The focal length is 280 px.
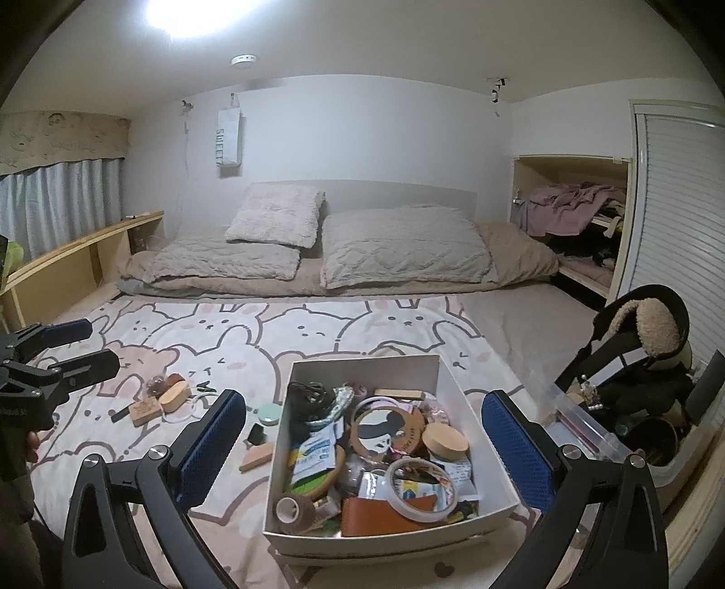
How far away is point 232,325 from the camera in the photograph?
2.572 ft

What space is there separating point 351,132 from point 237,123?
0.552 m

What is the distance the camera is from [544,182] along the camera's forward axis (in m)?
1.272

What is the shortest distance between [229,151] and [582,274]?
1.683 m

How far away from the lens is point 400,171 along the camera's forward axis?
1259 millimetres

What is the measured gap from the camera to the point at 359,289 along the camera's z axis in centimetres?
101.1

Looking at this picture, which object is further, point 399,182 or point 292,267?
point 399,182

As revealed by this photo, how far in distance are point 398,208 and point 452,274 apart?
0.425 metres

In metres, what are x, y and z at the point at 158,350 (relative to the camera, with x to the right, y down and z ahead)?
(-0.593, 0.108, 0.640)

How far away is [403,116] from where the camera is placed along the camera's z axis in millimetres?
1128

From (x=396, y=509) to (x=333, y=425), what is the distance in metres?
0.158

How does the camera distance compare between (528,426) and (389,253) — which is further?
(389,253)

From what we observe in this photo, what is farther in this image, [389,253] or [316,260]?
[316,260]

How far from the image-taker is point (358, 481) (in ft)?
0.893

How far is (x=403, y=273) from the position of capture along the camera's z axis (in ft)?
3.337

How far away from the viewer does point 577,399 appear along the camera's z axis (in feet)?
1.002

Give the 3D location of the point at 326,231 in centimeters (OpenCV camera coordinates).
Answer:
(-16.9, -34.9, 117.4)

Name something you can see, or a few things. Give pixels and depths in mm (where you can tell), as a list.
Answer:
- green round tin (268, 413): 475 mm
- clear plastic bin (603, 431)
- white box (281, 458): 305 mm
- wooden shelf (77, 254)
